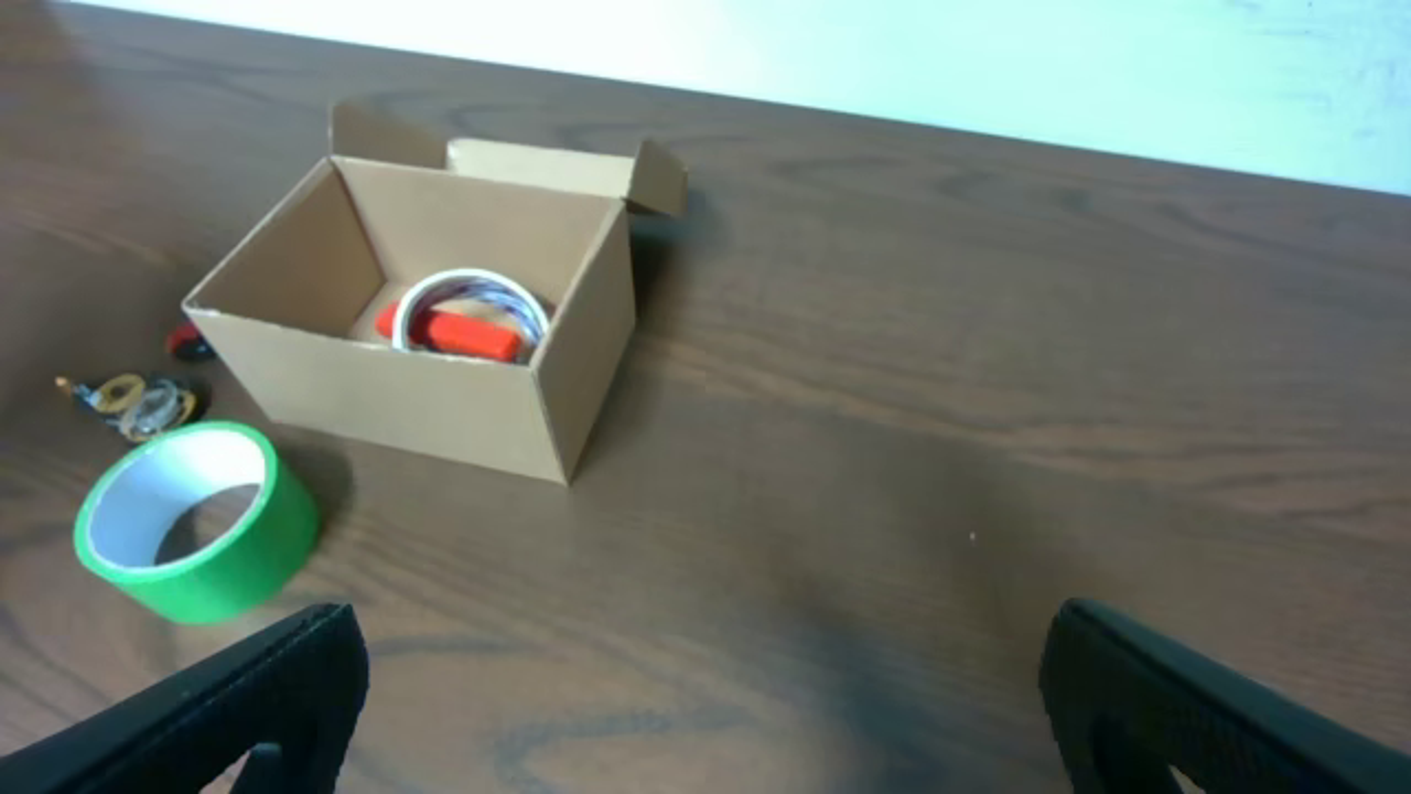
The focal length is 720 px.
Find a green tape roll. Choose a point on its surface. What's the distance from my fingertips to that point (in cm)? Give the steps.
Where the fingertips would meet: at (697, 656), depth: about 9.5 cm
Green tape roll: at (212, 455), depth: about 37.8 cm
Forward = object depth - fingertip depth = 37.8 - 9.5 = 28.3 cm
Right of the fingertips: about -25.9 cm
Down from the fingertips: about -0.2 cm
Distance = sqrt(forward^2 + right^2 + down^2) = sqrt(28.3^2 + (-25.9)^2 + (-0.2)^2) = 38.4 cm
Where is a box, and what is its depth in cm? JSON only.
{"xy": [419, 201], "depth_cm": 44.3}
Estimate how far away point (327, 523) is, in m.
0.386
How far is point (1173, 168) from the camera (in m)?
0.590
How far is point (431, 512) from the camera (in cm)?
39.0
